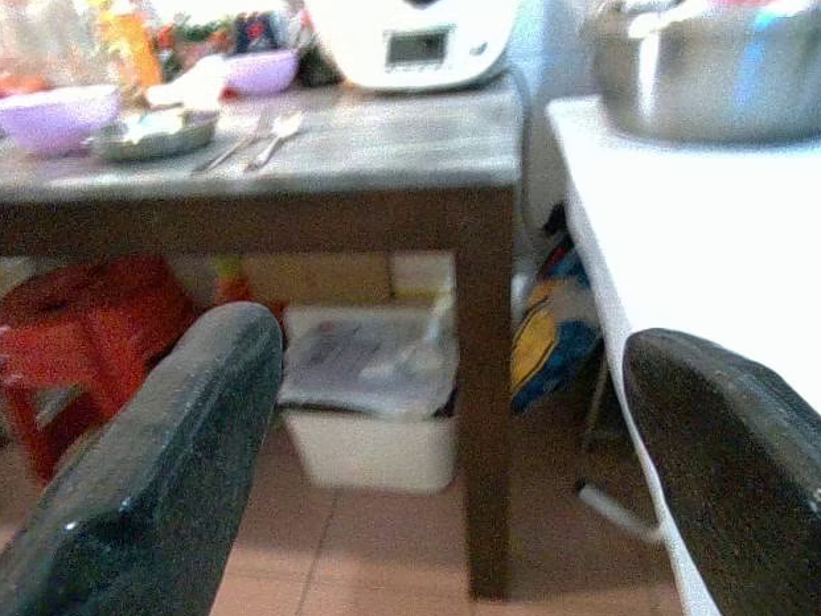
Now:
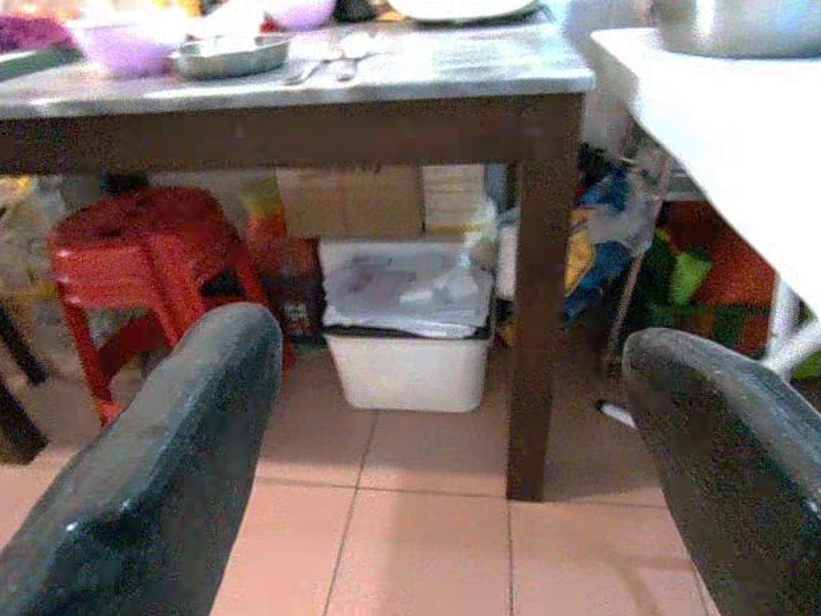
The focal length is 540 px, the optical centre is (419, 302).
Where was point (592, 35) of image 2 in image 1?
[550, 104]
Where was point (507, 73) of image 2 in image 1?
[429, 161]
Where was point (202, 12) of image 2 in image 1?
[165, 79]
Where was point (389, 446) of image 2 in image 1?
[350, 530]
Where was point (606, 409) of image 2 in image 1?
[583, 493]
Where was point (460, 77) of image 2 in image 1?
[378, 165]
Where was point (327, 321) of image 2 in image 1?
[283, 398]
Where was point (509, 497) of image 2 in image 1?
[471, 596]
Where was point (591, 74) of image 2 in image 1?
[518, 163]
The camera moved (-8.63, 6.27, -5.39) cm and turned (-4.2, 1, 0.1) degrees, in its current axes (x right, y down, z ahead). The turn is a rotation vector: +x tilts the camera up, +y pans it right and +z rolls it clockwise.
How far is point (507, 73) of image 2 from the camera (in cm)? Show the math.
Same point in image 1: (429, 161)
Lens distortion: small
Corrected for the turn = (429, 161) rotated by (4.2, -1, -0.1) degrees = (419, 118)
Shift in x = 419 - 507 = -88 px
Pixels from centre = 419 - 419 = 0 px
Depth = (focal length * move right - pixels from centre * move ahead) / shift = (540 * (-8.63) - 0 * (-5.39)) / (-88) = (-4660.2 - 0) / (-88) = -4660.2 / (-88) = 53.0 cm
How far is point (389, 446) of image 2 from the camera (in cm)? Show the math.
Same point in image 1: (350, 530)
Lens distortion: small
Corrected for the turn = (350, 530) rotated by (4.2, -1, -0.1) degrees = (343, 485)
Shift in x = 343 - 389 = -46 px
Pixels from centre = 343 - 419 = -76 px
Depth = (focal length * move right - pixels from centre * move ahead) / shift = (540 * (-8.63) - (-76) * (-5.39)) / (-46) = (-4660.2 - 409.64) / (-46) = -5069.84 / (-46) = 110.2 cm
